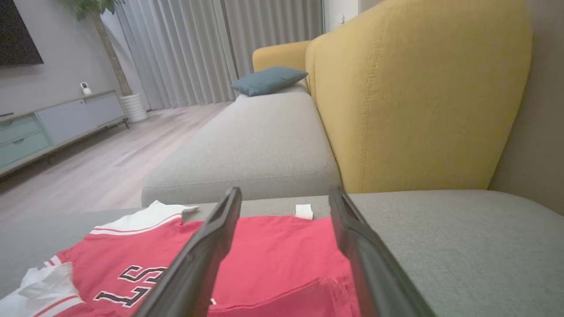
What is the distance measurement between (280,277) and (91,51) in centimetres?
383.5

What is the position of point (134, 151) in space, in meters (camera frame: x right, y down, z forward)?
(-1.331, -0.223, 1.935)

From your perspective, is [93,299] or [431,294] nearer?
[431,294]

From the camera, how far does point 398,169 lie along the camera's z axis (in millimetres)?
442

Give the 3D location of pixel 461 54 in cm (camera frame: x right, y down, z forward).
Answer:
(28.8, -19.6, 33.6)

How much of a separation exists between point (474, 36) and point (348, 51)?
0.691ft

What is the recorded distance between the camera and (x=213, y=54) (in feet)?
10.827

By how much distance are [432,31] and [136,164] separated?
6.230 feet

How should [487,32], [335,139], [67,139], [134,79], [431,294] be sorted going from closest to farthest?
[431,294] < [487,32] < [335,139] < [67,139] < [134,79]

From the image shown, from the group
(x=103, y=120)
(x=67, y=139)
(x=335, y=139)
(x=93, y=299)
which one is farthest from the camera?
(x=103, y=120)

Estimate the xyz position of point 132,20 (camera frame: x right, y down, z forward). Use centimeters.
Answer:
(-224.1, -234.0, 314.6)

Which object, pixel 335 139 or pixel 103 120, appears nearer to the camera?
pixel 335 139

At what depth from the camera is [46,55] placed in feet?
7.017

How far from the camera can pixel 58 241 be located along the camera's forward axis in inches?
14.09

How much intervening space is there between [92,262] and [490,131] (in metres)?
0.691

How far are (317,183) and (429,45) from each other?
1.119ft

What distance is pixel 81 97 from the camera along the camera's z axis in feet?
7.092

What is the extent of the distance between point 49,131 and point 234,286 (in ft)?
8.637

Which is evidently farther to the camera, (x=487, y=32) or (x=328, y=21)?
(x=328, y=21)

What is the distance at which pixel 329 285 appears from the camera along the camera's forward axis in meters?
0.191

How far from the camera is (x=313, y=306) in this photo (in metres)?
0.189

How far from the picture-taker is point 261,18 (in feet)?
10.008

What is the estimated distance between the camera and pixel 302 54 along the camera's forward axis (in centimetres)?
242.5
